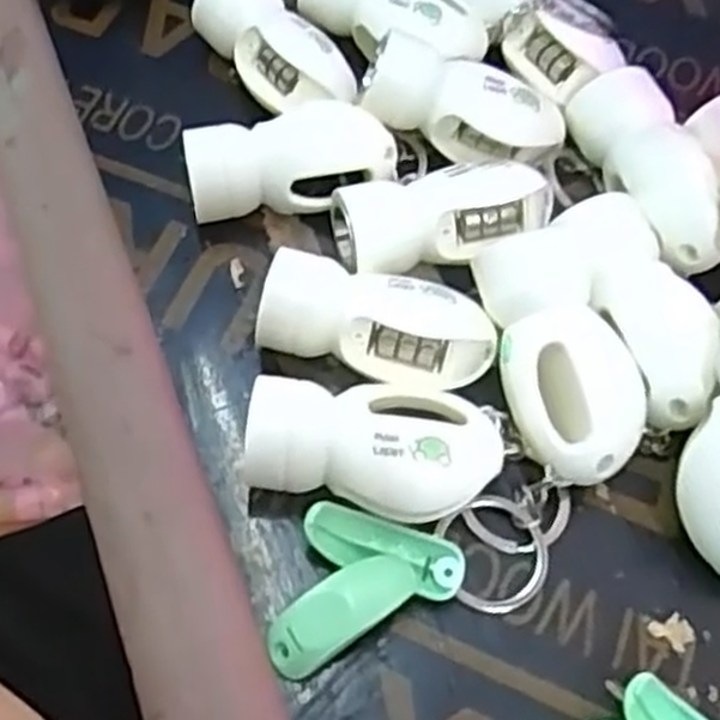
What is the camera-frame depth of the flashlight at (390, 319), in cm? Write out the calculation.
Opposite edges: (259, 298), (496, 355)
Actual size across the line of sight: about 7.0 cm
Apparent size = sqrt((496 - 259)^2 + (355 - 298)^2) = 244 px
Focal length: about 950 px
Depth = focal length * actual size / apparent size = 950 * 7.0 / 244 = 27.3 cm
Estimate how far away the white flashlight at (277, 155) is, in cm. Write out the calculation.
Opposite edges: (188, 184), (395, 141)
Actual size across the line of sight: about 6.8 cm
Apparent size = sqrt((395 - 188)^2 + (184 - 141)^2) = 211 px
Depth = focal length * actual size / apparent size = 950 * 6.8 / 211 = 30.6 cm
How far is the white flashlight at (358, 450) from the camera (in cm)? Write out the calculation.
Opposite edges: (245, 431), (502, 469)
Actual size across the line of sight: about 6.9 cm
Apparent size = sqrt((502 - 245)^2 + (469 - 431)^2) = 260 px
Depth = focal length * actual size / apparent size = 950 * 6.9 / 260 = 25.2 cm
